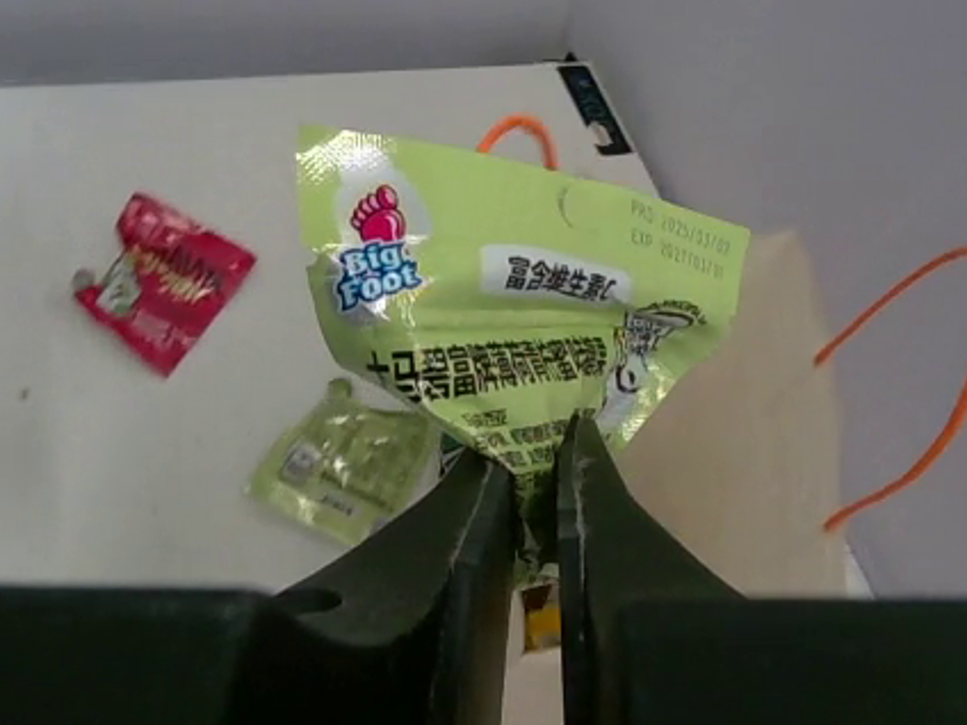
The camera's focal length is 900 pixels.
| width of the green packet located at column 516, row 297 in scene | 3.9 cm |
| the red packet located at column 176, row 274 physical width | 6.9 cm |
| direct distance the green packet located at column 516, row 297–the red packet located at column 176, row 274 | 52.7 cm |
